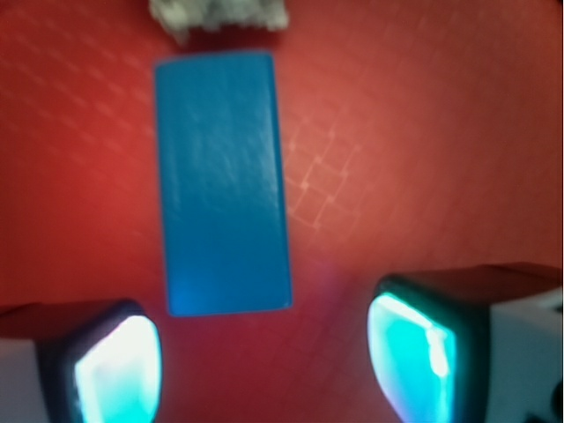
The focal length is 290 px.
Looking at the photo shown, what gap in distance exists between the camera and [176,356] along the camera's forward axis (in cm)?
8.0

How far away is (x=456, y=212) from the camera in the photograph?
8.2cm

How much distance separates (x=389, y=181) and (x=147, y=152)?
68mm

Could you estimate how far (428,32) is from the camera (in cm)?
8.2

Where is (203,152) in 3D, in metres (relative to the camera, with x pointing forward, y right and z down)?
(0.068, -0.015, -0.015)

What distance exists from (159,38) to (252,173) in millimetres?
51

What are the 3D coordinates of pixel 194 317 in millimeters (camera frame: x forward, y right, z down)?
(80, -20, 28)

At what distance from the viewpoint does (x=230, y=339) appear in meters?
0.080

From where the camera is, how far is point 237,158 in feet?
0.222

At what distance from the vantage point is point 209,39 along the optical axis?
0.263 ft

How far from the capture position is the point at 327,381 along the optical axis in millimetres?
81

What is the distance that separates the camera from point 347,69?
0.268 feet

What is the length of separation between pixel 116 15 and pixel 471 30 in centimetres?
10.8

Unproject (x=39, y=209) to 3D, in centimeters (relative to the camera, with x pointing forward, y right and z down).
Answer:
(7.9, -6.6, -0.2)

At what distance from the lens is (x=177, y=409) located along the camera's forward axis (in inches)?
3.13

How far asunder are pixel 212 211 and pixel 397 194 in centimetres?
5.2

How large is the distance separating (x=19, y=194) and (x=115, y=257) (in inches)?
1.37

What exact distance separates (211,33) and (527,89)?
0.099 m
